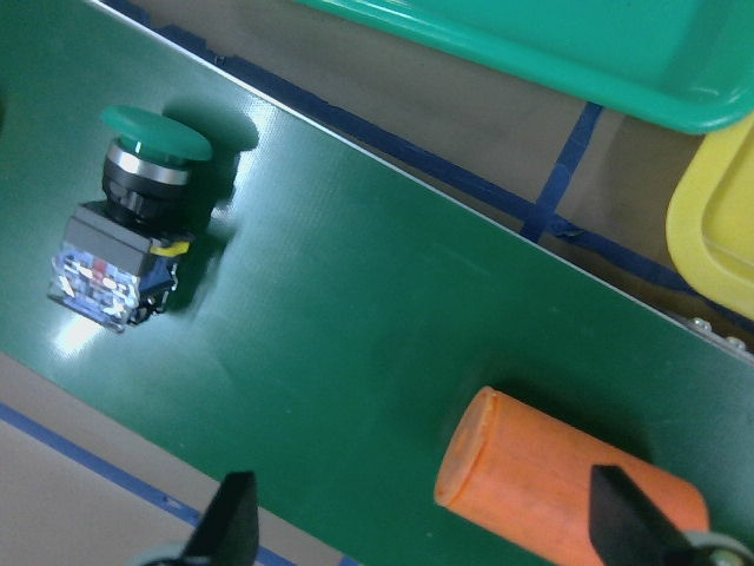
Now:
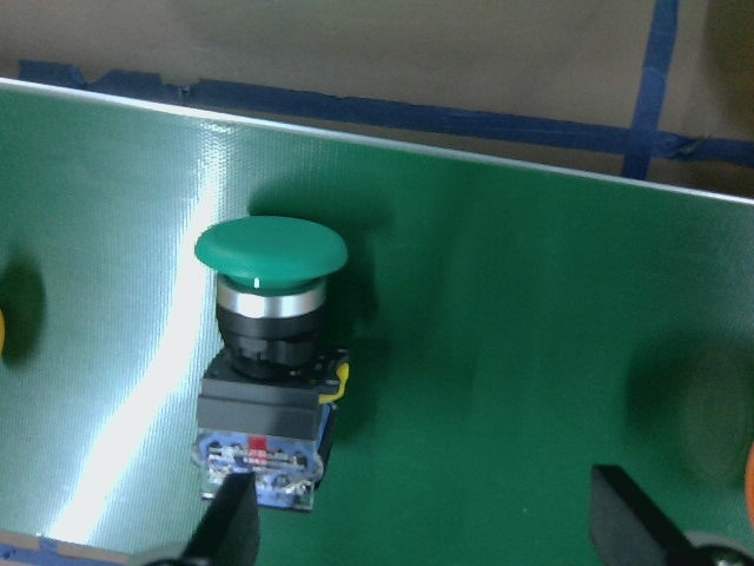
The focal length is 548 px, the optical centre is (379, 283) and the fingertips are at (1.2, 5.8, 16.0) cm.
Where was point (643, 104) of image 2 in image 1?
[549, 189]
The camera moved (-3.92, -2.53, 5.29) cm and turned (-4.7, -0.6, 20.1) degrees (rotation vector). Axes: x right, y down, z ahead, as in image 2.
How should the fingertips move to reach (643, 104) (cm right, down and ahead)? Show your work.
In image 1: (549, 189)
Lens distortion: small
With the camera's turn undone = (549, 189) rotated by (4.7, 0.6, -20.1) degrees = (507, 87)
Parallax in x = 507 - 643 = -136 px
Pixels from centre = 507 - 379 = 128 px
Depth = (focal length * move right - pixels from centre * move ahead) / parallax = (548 * (-3.92) - 128 * 5.29) / (-136) = (-2148.16 - 677.12) / (-136) = -2825.28 / (-136) = 20.8 cm
Right of the camera = (x - centre x) * depth / focal length = (643 - 379) * 20.8 / 548 = 10.0 cm
Down from the camera = (y - centre y) * depth / focal length = (104 - 283) * 20.8 / 548 = -6.8 cm
Offset = (right, down, depth) - fingertips = (10.0, -6.8, 20.8) - (1.2, 5.8, 16.0) = (8.8, -12.6, 4.8) cm
Between the fingers? no
